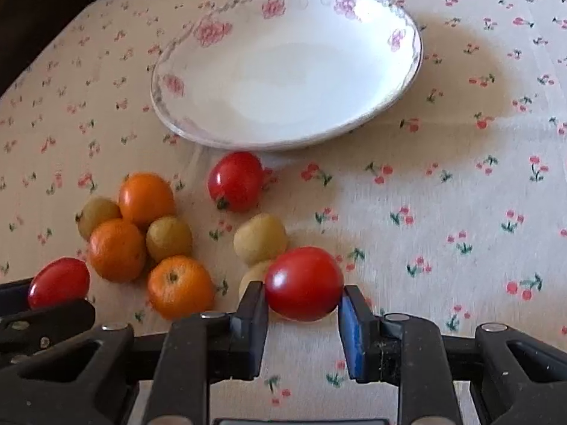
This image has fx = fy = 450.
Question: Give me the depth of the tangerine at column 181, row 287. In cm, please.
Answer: About 20.8 cm

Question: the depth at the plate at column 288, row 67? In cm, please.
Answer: About 32.3 cm

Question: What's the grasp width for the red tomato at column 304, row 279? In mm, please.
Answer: About 25 mm

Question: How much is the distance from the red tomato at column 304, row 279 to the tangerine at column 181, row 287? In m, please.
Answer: About 0.093 m

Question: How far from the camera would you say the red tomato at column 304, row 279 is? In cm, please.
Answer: About 13.8 cm

